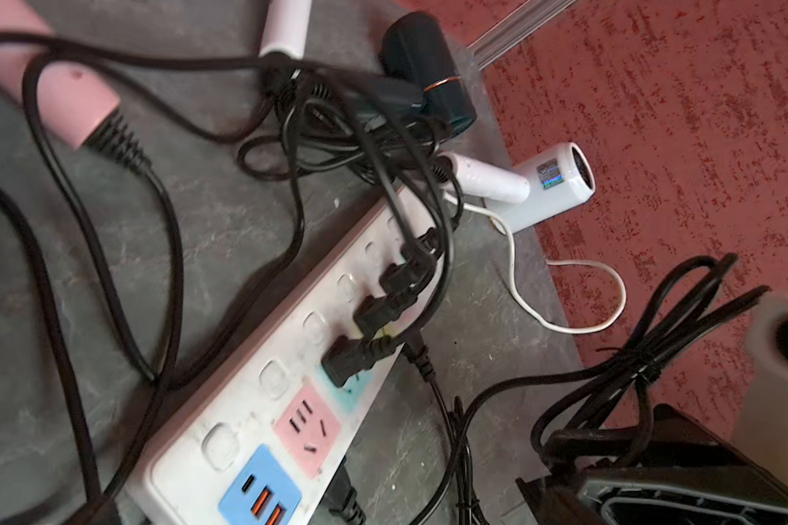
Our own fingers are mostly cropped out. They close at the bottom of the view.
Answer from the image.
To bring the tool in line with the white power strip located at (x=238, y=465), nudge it left.
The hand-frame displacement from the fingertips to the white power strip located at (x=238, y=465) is 1.6 inches to the left, 2.8 inches down and 2.9 inches forward.
